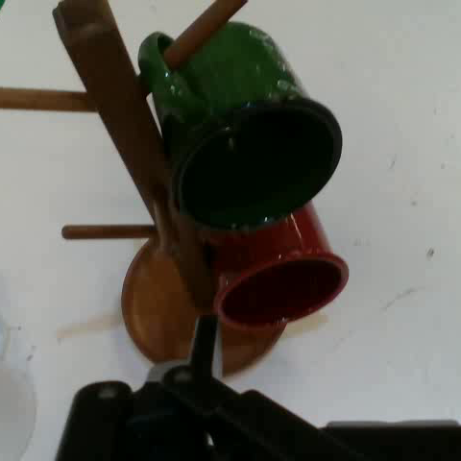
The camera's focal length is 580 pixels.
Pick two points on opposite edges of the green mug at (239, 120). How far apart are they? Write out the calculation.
Real size ≈ 7.6 cm
Opposite edges: (164, 141), (314, 101)
Size in the image = sqrt((314 - 164)^2 + (141 - 101)^2) = 155 px
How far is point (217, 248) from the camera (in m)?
0.408
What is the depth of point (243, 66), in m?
0.274
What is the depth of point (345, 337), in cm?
48.1
